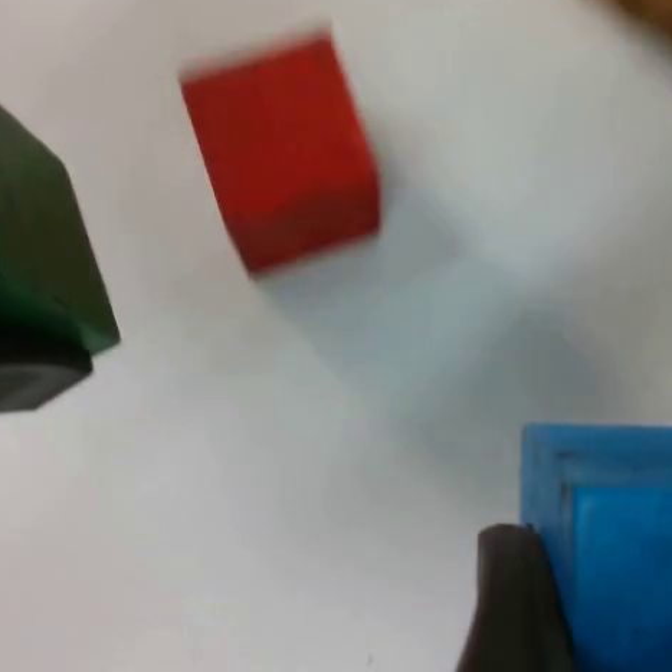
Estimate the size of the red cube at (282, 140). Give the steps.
Actual size ≈ 6.8 cm
Endpoints: (255, 59), (318, 249)
Size in pixels = sqrt((318 - 255)^2 + (249 - 59)^2) = 200 px
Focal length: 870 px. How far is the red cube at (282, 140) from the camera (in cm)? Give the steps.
Distance = focal length * actual size / size in pixels = 870 * 6.8 / 200 = 29.6 cm
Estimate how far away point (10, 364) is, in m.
0.15
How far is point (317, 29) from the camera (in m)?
0.35
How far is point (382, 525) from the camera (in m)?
0.31
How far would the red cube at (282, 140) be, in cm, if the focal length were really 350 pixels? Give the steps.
Distance = focal length * actual size / size in pixels = 350 * 6.8 / 200 = 11.9 cm
